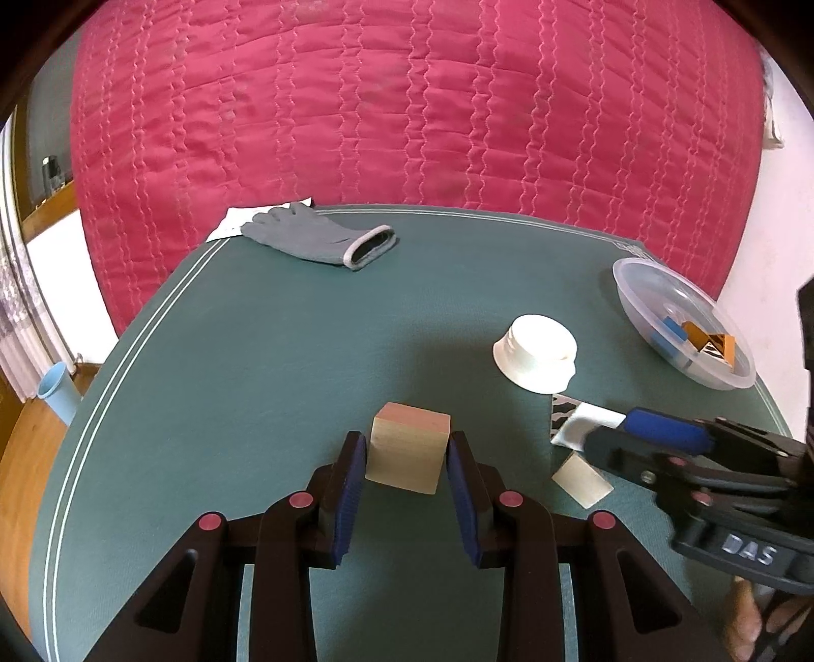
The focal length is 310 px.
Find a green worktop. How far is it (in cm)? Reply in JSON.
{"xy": [244, 357], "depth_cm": 20.2}
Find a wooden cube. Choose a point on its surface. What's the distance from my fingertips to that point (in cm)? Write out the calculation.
Where the fingertips would meet: at (408, 438), depth ≈ 13.1 cm
Wooden cube: at (408, 461), depth ≈ 11.7 cm
Forward = object depth - fingertip depth = 11.7 - 13.1 = -1.4 cm
Right of the fingertips ≈ 0.0 cm
Down from the fingertips ≈ 0.6 cm
Distance = √(forward² + right² + down²) = √((-1.4)² + 0.0² + 0.6²) = 1.5 cm
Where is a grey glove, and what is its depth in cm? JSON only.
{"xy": [316, 237], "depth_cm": 30.7}
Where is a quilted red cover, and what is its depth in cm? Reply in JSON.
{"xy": [407, 112], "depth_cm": 35.8}
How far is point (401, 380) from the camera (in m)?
0.196
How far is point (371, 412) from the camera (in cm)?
17.7
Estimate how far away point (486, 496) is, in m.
0.079
